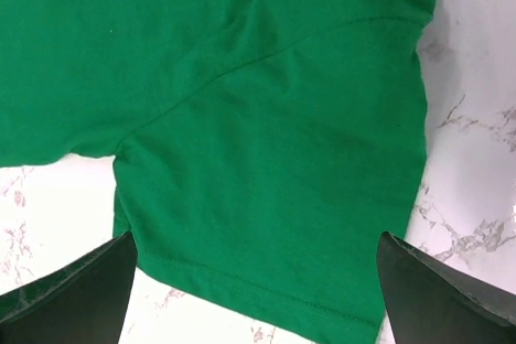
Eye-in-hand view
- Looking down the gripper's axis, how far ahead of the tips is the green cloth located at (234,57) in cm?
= 10.6
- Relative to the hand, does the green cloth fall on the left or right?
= left
